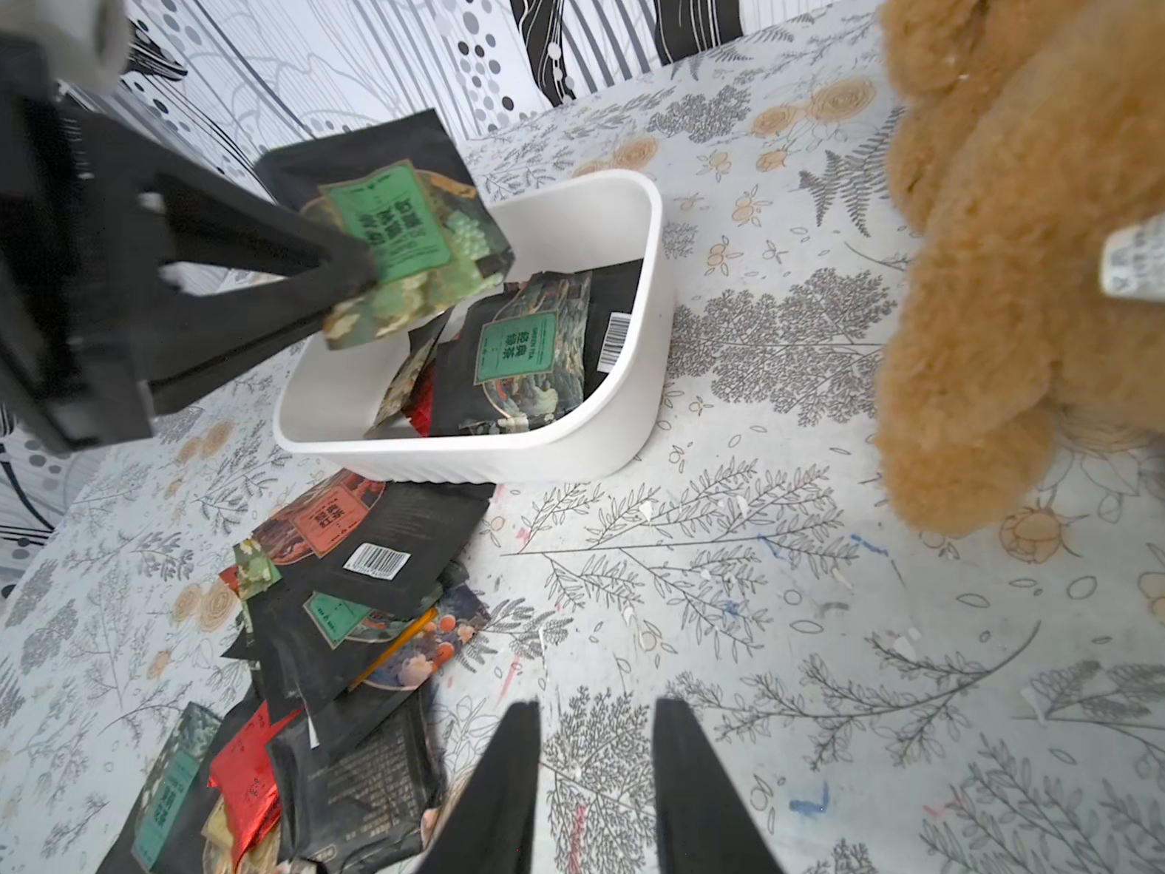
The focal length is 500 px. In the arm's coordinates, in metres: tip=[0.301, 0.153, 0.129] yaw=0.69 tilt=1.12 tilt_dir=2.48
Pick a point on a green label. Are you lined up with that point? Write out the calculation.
Green label: pixel (393, 222)
Where the gripper would land if it went straight down: (726, 771)
Gap right in the image ≈ -0.083 m
Gap up in the image ≈ 0.173 m
Image right, in the arm's axes = (cos(yaw), sin(yaw)) = (cos(0.69), sin(0.69)) = (0.771, 0.637)
Image up, in the arm's axes = (-sin(yaw), cos(yaw)) = (-0.637, 0.771)
Move = gap right × image right + gap up × image up = -0.083 × (0.771, 0.637) + 0.173 × (-0.637, 0.771) = (-0.174, 0.081) m
Goal = tip + move = (0.301, 0.153) + (-0.174, 0.081) = (0.127, 0.234) m
Distance to move = √((-0.174)² + 0.081²) = 0.192 m
Lined up (within 0.02 m)? 0.192 ≥ 0.02, so no
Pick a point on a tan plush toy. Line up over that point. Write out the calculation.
Tan plush toy: pixel (1045, 268)
Where the gripper would land if it went straight down: (726, 771)
Gap right in the image ≈ 0.106 m
Gap up in the image ≈ 0.081 m
Image right, in the arm's axes = (cos(yaw), sin(yaw)) = (cos(0.69), sin(0.69)) = (0.771, 0.637)
Image up, in the arm's axes = (-sin(yaw), cos(yaw)) = (-0.637, 0.771)
Move = gap right × image right + gap up × image up = 0.106 × (0.771, 0.637) + 0.081 × (-0.637, 0.771) = (0.030, 0.130) m
Goal = tip + move = (0.301, 0.153) + (0.030, 0.130) = (0.331, 0.283) m
Distance to move = √(0.030² + 0.130²) = 0.133 m
Lined up before moving (within 0.02 m)? 0.133 ≥ 0.02, so no
